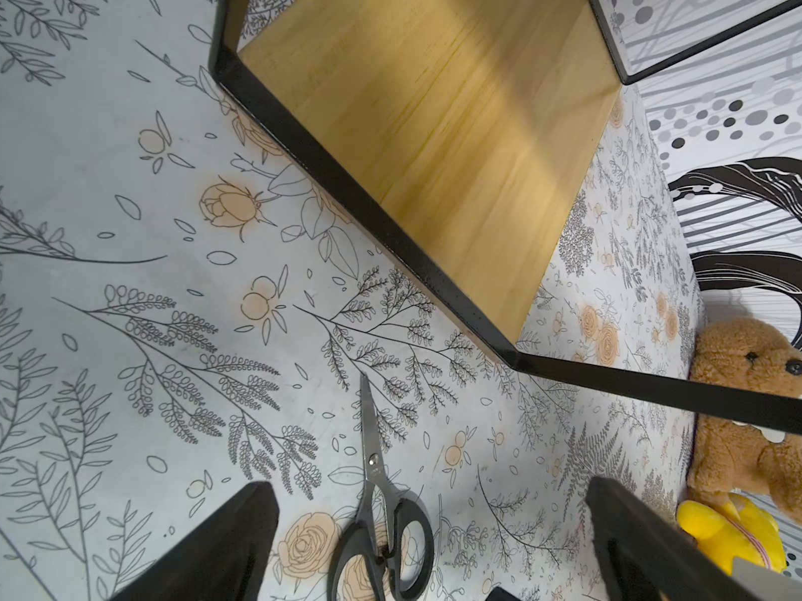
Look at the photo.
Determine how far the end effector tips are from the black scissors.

approx. 103 millimeters

